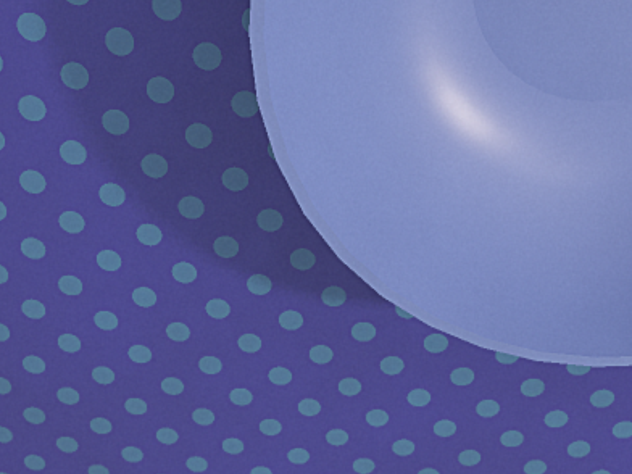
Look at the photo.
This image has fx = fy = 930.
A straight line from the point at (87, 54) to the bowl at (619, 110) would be 144 mm long.
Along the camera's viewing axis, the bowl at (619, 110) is 254 mm out.
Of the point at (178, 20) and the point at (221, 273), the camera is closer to the point at (178, 20).
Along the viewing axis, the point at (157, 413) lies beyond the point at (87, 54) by 68 mm.
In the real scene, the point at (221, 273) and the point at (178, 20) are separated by 81 mm, point to point.
